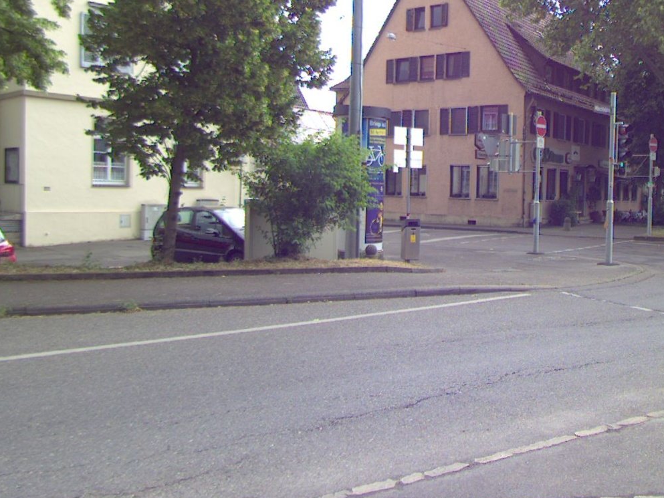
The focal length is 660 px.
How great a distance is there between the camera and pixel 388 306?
8.80 meters

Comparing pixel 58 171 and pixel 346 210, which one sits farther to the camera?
pixel 58 171

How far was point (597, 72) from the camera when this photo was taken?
119ft

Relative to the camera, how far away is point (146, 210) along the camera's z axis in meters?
24.4

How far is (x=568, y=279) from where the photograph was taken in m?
11.4

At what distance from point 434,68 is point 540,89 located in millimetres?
5818

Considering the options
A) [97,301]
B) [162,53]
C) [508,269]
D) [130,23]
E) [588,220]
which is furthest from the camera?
[588,220]

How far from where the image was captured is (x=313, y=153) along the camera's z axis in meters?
12.0

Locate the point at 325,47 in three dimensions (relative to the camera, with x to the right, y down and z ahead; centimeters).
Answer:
(-10, -342, 1162)

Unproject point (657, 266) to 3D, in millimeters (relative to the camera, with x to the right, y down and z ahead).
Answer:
(7369, 420, 14017)

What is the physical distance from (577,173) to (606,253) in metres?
20.7

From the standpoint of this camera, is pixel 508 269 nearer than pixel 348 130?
Yes

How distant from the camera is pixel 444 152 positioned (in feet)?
112

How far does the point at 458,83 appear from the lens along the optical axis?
109 feet

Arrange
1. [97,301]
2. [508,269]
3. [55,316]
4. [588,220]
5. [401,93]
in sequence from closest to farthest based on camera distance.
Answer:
[55,316] < [97,301] < [508,269] < [588,220] < [401,93]

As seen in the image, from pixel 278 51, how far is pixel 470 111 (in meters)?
23.0

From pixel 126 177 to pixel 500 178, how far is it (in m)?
17.1

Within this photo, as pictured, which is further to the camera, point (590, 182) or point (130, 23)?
point (590, 182)

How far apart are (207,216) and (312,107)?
31.0 meters

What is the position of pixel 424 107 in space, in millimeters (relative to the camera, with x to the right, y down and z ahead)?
(5003, -7309, 34837)

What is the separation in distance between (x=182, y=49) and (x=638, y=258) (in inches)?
472

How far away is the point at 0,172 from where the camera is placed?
23.9m

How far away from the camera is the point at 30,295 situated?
29.2 ft
